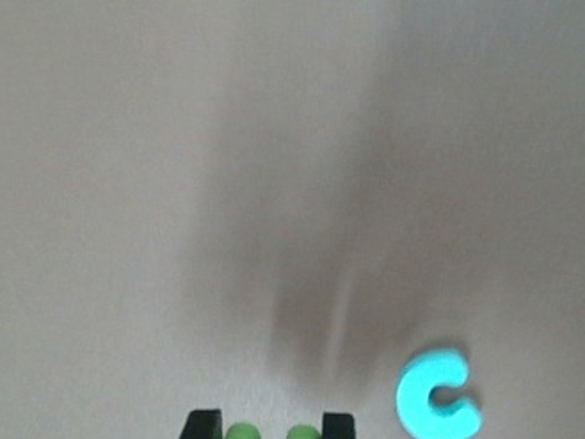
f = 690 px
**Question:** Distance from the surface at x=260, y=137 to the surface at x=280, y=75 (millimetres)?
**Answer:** Roughly 19 mm in a straight line.

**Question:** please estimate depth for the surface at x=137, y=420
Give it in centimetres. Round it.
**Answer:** Somewhere near 22 cm.

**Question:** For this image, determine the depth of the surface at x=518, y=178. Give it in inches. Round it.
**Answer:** That's 8 in.

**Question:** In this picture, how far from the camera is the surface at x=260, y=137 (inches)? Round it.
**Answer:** Approximately 8 in.

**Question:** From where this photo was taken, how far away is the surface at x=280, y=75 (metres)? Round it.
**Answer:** 0.20 m.

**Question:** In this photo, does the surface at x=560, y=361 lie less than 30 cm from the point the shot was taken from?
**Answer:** Yes.

